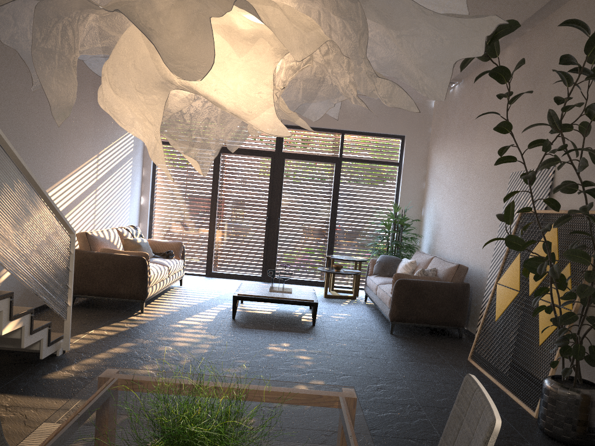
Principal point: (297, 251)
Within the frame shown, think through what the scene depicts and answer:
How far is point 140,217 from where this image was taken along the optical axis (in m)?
9.40

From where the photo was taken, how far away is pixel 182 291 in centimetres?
783

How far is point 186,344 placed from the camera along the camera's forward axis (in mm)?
5016

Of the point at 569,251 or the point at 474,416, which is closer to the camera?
the point at 474,416

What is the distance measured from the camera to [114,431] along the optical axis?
1510mm

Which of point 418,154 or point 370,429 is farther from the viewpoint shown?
point 418,154

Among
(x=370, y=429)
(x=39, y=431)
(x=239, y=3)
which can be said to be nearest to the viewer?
(x=239, y=3)

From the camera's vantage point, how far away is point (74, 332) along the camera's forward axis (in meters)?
5.09

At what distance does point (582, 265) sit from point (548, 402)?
43.4 inches

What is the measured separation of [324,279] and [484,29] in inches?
345

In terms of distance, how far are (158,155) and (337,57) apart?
17.3 inches

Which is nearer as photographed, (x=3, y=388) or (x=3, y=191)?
(x=3, y=191)

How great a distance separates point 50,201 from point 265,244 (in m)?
5.89

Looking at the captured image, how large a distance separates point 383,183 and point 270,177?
210 cm

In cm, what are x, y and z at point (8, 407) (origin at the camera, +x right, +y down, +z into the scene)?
(-183, 99, 325)

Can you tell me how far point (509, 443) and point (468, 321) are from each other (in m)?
3.37

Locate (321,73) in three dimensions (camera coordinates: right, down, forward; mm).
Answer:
(60, -442, 1278)

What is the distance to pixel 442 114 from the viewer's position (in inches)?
342

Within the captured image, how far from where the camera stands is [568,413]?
3407mm

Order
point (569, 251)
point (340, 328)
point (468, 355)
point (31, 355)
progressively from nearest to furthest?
1. point (569, 251)
2. point (31, 355)
3. point (468, 355)
4. point (340, 328)

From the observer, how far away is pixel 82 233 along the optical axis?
616cm

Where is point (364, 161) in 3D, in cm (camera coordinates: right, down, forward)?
(122, -166, 947)

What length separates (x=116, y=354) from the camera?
4518mm
